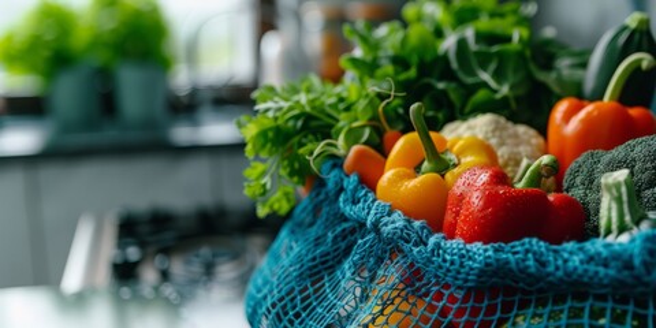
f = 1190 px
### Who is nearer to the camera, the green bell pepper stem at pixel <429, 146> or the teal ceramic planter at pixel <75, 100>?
green bell pepper stem

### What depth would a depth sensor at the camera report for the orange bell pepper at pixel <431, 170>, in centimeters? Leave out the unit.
79.6

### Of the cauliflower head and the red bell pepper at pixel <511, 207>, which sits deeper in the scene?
cauliflower head

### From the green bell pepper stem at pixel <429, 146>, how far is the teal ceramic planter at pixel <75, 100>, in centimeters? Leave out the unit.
144.5

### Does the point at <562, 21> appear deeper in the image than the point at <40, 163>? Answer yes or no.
no

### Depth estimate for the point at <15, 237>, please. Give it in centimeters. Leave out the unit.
198.8

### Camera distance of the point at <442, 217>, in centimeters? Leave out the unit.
77.2

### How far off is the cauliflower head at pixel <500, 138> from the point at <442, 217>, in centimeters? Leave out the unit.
13.4

